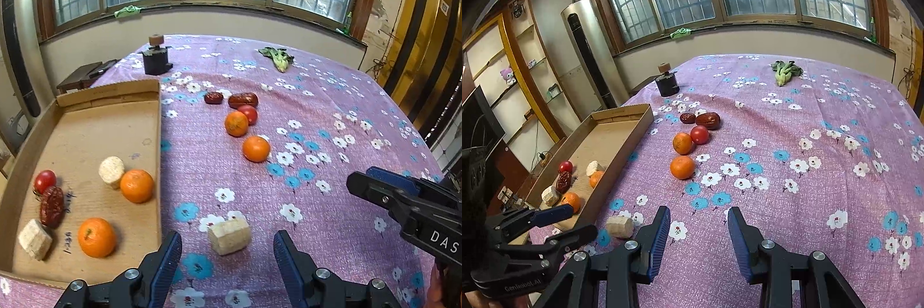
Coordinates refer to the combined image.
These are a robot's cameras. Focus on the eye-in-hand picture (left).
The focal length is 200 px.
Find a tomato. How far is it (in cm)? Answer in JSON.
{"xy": [248, 114], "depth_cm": 26.8}
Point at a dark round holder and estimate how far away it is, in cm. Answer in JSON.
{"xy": [155, 58], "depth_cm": 34.1}
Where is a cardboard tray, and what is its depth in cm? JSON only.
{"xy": [107, 126], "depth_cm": 24.9}
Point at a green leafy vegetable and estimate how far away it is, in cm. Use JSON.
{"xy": [278, 57], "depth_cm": 45.3}
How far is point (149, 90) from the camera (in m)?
0.290
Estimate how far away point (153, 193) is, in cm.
19.5
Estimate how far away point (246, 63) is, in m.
0.445
